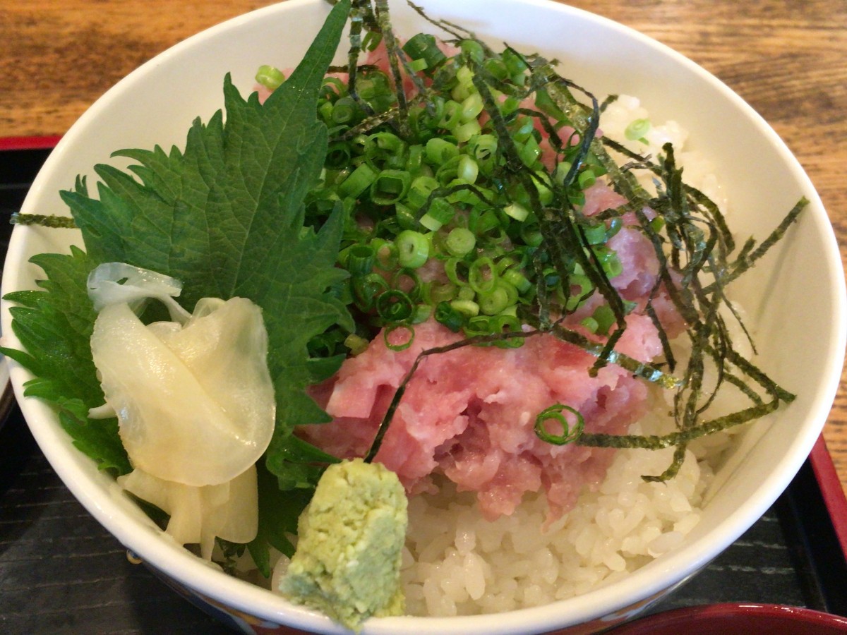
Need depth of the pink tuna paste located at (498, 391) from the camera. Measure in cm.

14.8

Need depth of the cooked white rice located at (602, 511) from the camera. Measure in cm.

16.0

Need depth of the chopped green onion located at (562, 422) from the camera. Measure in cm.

14.7

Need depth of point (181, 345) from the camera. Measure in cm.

14.0

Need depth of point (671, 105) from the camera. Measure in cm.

20.4

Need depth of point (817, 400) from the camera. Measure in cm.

14.5

